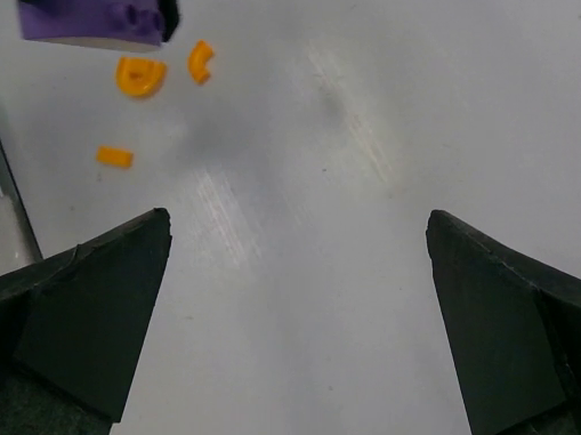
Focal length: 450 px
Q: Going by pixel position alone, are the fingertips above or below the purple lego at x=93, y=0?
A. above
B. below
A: B
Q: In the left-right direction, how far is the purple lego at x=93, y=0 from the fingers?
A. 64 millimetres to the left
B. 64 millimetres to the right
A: A
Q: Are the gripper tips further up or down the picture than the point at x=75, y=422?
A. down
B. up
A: B
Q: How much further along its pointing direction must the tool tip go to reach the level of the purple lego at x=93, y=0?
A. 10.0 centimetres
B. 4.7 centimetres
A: B
